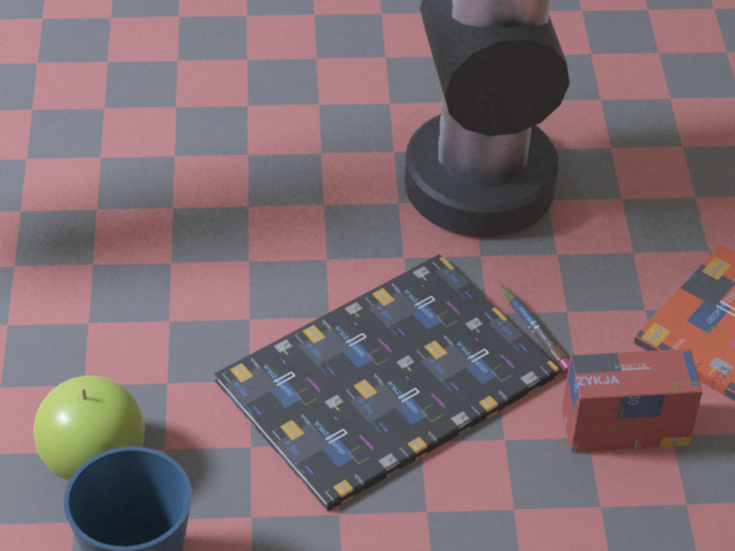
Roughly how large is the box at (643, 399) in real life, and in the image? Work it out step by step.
Physical size: about 9.7 cm
Endpoints: (563, 404), (701, 396)
Apparent size = sqrt((701 - 563)^2 + (404 - 396)^2) = 138 px
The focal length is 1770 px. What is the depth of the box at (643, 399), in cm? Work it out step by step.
Depth = focal length * physical size / apparent size = 1770 * 9.7 / 138 = 124.4 cm
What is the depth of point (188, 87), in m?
1.499
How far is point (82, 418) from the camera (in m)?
1.172
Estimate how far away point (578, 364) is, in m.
1.221
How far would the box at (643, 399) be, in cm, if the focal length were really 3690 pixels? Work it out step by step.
Depth = focal length * physical size / apparent size = 3690 * 9.7 / 138 = 259.4 cm
